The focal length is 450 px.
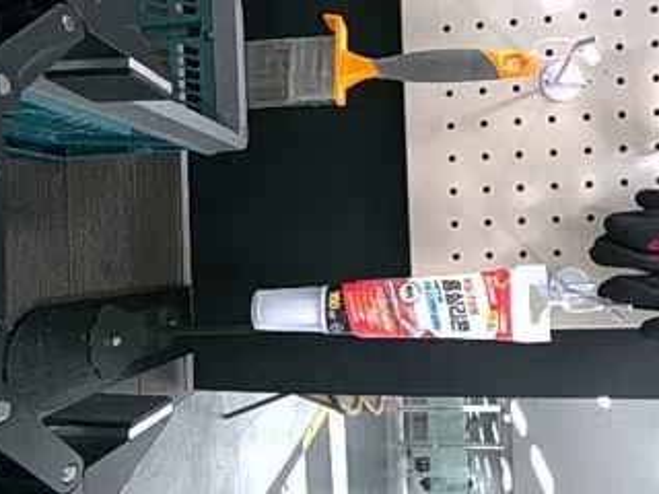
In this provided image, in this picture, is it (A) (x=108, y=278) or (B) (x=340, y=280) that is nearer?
(A) (x=108, y=278)

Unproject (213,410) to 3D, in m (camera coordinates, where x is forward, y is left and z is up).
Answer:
(2.051, 0.508, -0.727)

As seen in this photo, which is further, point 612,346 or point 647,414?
point 647,414

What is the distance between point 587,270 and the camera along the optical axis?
36.4 centimetres

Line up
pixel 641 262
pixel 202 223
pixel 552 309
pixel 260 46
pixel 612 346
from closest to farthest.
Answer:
pixel 641 262
pixel 260 46
pixel 552 309
pixel 612 346
pixel 202 223

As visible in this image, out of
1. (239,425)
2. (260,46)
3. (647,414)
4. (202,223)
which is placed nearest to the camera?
(260,46)

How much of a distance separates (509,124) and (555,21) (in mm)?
98

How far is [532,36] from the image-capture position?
0.372 meters

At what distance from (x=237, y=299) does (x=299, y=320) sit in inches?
8.31

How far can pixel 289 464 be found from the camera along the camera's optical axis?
9.443ft

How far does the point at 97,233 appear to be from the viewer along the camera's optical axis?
0.410m

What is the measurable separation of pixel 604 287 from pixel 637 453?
3.353 m

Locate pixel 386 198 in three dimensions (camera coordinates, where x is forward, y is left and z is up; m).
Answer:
(0.472, -0.061, 0.051)

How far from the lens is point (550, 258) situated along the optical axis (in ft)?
1.213

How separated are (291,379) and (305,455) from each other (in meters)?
2.966

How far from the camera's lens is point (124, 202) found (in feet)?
1.454

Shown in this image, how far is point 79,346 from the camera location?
382 millimetres

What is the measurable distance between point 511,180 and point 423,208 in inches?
3.19

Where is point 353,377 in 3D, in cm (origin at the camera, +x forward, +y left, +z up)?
(48.0, -2.7, -14.0)

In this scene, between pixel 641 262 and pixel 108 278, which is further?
pixel 108 278

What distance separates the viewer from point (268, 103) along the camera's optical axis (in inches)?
13.40

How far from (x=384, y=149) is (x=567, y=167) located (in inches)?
7.31

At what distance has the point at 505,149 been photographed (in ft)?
1.231
